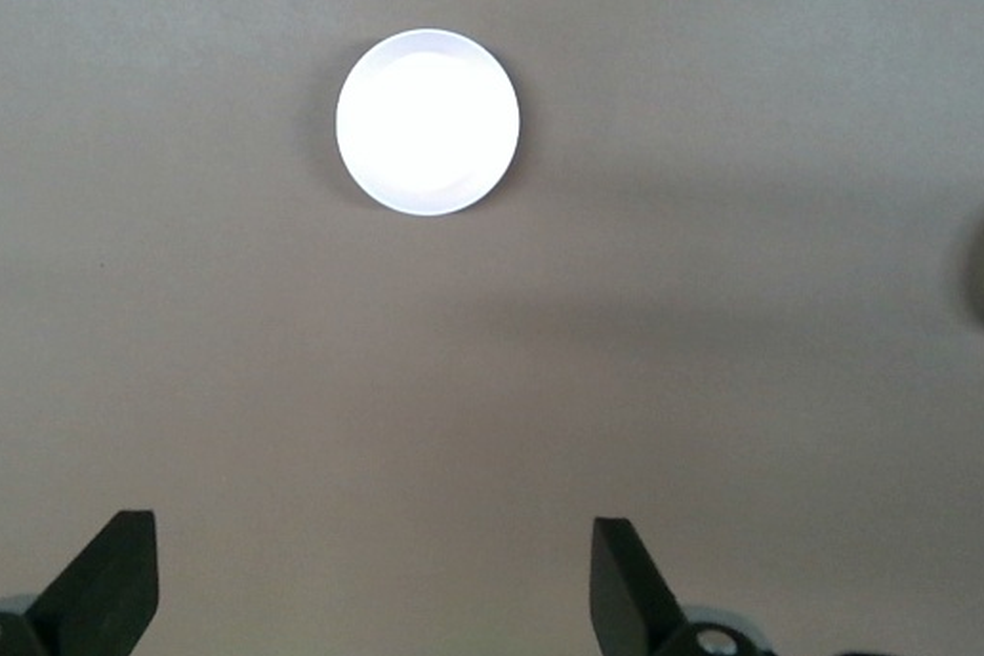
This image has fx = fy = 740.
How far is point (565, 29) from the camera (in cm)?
50.8
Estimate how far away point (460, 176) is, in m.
0.52
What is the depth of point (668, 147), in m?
0.53
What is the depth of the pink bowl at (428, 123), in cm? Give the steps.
Real size ≈ 12.6 cm
Edge pixels: (428, 29), (428, 216)
Apparent size = 216 - 29 = 187 px
Distance = focal length · real size / apparent size = 740 · 12.6 / 187 = 49.9 cm
